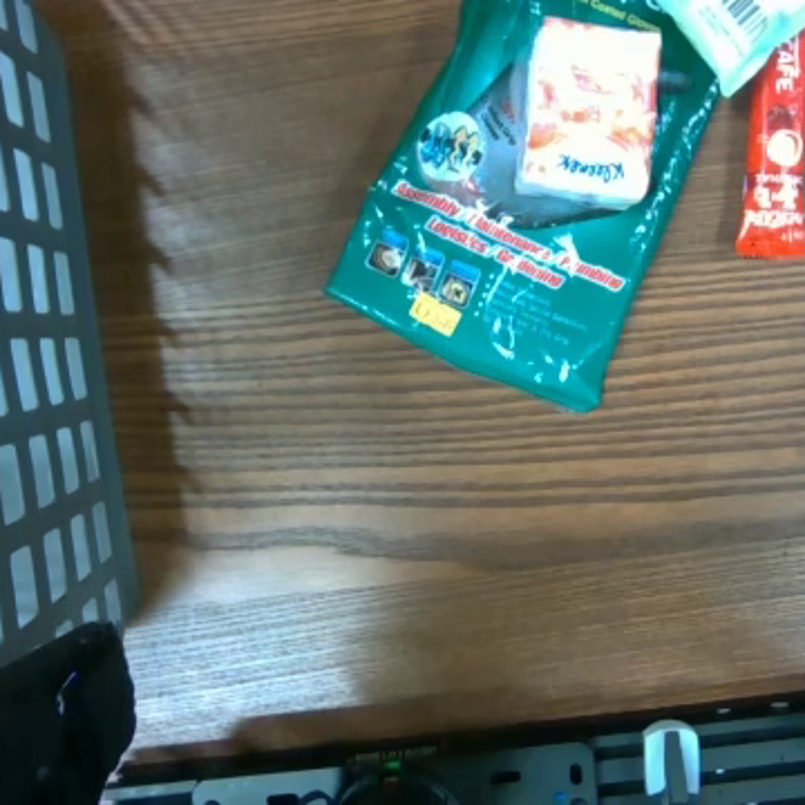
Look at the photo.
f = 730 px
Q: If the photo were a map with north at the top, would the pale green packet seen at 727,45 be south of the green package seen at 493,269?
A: No.
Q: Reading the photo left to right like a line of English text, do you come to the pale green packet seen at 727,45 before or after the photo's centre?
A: After.
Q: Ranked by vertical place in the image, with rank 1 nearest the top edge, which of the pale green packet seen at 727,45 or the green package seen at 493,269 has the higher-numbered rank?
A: The green package.
